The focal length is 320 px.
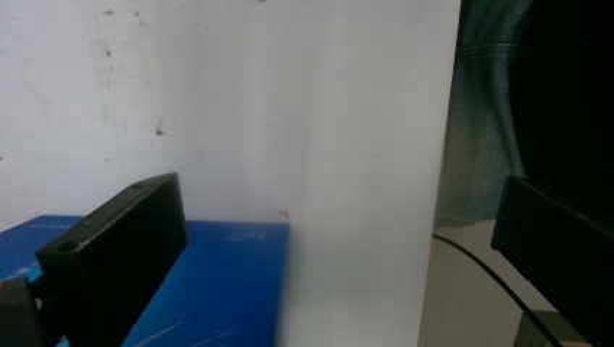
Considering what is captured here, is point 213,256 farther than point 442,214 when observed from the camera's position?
No

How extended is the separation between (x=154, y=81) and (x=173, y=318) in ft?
0.64

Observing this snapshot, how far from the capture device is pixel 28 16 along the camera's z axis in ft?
0.84

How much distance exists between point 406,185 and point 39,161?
1.124 feet

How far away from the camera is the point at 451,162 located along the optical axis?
1.285 ft

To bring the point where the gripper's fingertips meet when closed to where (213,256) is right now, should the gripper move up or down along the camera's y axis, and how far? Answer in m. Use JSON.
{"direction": "down", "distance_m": 0.057}

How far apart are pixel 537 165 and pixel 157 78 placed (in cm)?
41.2

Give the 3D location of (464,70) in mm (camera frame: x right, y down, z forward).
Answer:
(199, -132, 397)

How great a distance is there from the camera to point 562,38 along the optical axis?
310 mm

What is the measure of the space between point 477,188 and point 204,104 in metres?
0.33

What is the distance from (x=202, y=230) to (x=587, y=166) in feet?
1.27

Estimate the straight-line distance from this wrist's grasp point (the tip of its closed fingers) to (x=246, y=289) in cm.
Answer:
12.6

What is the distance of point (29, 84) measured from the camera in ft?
0.89

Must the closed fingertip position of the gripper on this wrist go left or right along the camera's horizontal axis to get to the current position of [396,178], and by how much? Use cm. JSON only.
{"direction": "right", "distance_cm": 7.4}

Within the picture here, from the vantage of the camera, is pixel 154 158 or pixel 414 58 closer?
pixel 414 58

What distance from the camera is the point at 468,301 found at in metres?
1.07

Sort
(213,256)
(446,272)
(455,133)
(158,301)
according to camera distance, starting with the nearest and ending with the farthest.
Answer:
(158,301) < (213,256) < (455,133) < (446,272)

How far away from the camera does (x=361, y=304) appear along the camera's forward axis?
33.1cm

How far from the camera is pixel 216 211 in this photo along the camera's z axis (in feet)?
0.99

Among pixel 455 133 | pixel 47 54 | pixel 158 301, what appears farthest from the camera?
pixel 455 133

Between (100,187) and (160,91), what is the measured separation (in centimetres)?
11.0

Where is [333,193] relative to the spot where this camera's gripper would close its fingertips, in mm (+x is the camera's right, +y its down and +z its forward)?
(15, 11, 185)

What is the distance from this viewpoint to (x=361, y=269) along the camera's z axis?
0.32 metres

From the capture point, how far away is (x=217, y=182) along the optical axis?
0.29 metres

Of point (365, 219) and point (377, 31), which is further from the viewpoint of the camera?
point (365, 219)

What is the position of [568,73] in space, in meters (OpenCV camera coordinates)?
(0.259, -0.100, 0.310)

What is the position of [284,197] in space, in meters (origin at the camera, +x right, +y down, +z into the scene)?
(-0.022, 0.022, 0.299)
